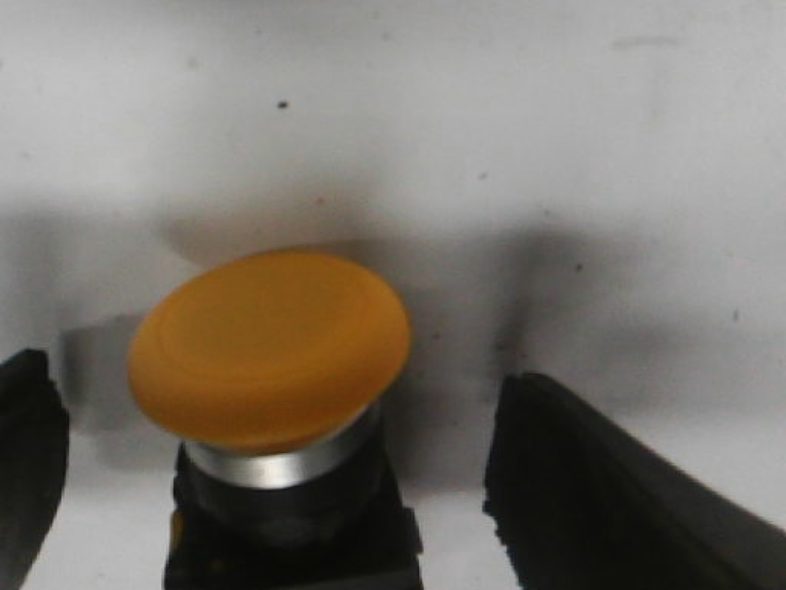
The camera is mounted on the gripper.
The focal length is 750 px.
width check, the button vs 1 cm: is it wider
yes
